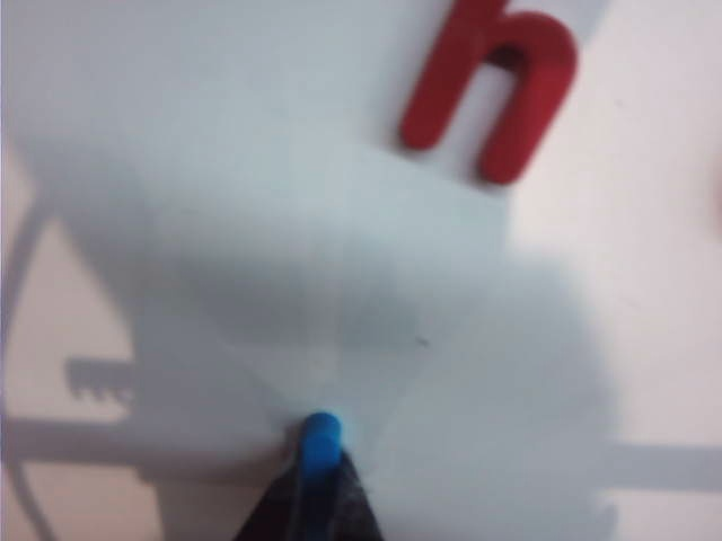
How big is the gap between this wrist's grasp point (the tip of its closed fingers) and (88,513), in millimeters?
44

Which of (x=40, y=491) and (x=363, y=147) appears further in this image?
(x=40, y=491)

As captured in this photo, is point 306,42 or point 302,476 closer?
point 306,42

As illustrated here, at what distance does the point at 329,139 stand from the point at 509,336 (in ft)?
0.134

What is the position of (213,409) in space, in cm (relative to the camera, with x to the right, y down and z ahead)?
(-2.6, 2.4, 8.7)

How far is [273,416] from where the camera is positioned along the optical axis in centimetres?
8.7

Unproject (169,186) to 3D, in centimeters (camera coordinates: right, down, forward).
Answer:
(-2.8, -1.2, 7.3)

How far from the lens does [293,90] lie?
0.225ft

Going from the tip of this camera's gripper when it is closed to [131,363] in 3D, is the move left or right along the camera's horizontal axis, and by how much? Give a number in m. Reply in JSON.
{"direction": "left", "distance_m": 0.030}

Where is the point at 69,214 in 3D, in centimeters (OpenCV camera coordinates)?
(-4.3, -0.8, 7.5)

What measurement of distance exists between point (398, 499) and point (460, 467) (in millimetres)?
13

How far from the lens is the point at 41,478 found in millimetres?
93

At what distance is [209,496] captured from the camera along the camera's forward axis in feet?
0.311

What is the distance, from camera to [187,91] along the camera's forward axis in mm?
68

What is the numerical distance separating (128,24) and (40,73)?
0.014m

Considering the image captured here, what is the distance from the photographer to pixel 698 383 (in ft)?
0.273

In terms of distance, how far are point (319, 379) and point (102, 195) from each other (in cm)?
4.3

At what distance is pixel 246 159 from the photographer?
0.235 feet

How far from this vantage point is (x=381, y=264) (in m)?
0.077

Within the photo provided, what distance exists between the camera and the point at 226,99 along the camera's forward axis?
2.71 inches

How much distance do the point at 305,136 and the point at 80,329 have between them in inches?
1.88

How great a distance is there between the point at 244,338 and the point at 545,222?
1.94 inches

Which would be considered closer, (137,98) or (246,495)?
(137,98)

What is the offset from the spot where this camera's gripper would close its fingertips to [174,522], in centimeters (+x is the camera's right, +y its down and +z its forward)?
(-2.7, 1.0, 0.1)
